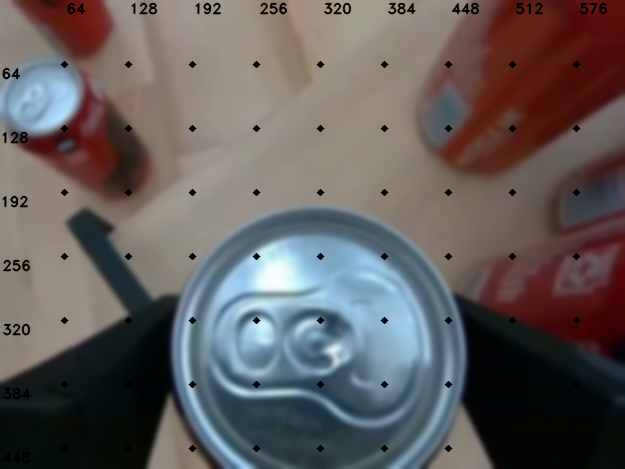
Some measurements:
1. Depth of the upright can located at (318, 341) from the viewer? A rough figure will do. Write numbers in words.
eight centimetres
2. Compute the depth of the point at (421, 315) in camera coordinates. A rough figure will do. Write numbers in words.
eight centimetres
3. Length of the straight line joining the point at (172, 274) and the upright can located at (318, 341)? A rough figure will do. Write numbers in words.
fourteen centimetres
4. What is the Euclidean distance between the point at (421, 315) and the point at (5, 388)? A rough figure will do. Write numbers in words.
seven centimetres
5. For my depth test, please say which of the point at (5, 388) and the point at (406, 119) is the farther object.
the point at (406, 119)
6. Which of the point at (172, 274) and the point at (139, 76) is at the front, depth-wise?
the point at (172, 274)
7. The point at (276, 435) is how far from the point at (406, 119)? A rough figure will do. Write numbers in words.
nineteen centimetres
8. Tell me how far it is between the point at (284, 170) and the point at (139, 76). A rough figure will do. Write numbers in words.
twenty-five centimetres
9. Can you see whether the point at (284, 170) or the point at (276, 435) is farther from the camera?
the point at (284, 170)
